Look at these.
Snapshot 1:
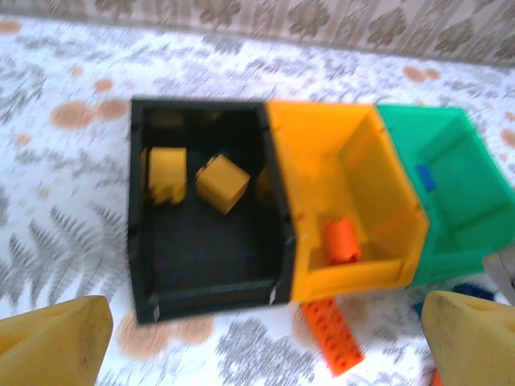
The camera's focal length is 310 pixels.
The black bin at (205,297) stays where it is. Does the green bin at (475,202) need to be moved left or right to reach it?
Left

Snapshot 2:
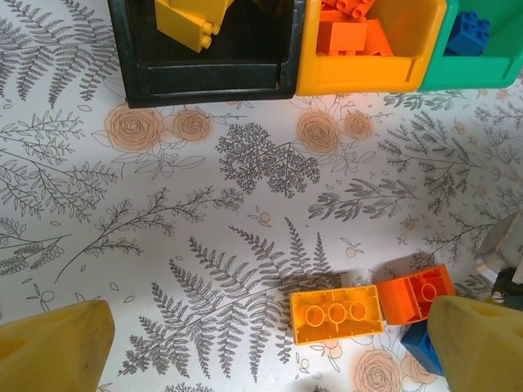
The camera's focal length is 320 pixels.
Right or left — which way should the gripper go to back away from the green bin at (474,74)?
Left

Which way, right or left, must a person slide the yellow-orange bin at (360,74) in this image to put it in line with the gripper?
Left

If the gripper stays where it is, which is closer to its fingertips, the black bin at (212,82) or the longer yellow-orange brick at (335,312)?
The longer yellow-orange brick

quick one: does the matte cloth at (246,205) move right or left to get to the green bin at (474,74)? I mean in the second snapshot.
Right

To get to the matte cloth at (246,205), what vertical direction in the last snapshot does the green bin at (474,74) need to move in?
Down

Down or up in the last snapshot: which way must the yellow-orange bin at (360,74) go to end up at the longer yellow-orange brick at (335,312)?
Down

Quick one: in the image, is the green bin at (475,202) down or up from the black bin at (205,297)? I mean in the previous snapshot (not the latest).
Up

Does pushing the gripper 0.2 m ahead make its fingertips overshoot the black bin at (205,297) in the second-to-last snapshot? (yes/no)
Yes

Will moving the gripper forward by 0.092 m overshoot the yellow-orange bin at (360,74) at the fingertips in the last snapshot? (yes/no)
No

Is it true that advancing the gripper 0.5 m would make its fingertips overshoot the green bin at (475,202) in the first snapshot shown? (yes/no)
Yes

